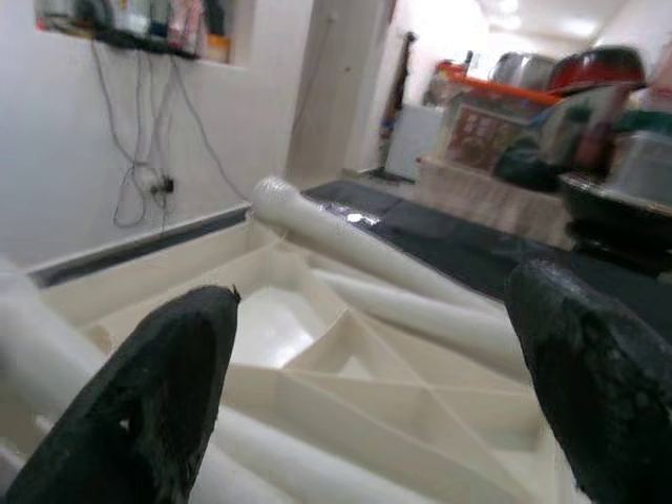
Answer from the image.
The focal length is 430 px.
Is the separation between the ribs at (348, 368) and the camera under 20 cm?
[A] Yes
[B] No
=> B
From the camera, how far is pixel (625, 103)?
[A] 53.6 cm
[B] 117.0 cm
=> B
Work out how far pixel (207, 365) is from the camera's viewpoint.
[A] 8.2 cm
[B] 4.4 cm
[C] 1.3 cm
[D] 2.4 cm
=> A
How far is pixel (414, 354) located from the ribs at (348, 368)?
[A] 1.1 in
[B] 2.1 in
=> B
